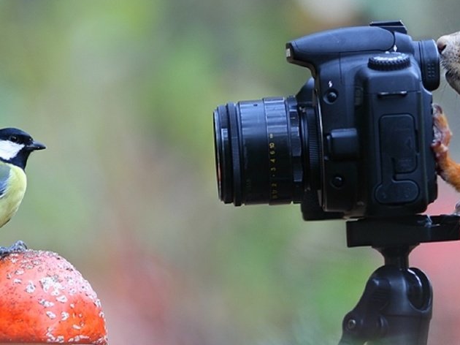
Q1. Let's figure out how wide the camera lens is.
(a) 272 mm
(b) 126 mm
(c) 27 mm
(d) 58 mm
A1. d

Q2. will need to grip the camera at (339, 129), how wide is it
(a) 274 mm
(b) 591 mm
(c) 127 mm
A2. c

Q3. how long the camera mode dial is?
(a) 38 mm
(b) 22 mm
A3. b

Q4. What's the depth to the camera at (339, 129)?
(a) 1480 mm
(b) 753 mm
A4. b

